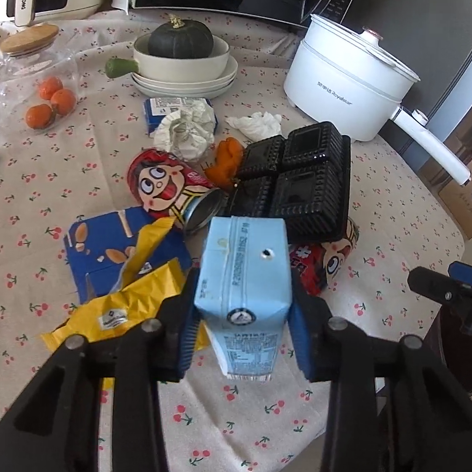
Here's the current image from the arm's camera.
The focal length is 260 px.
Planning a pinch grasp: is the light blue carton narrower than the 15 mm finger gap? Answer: No.
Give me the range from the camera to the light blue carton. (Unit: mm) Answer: ~102 mm.
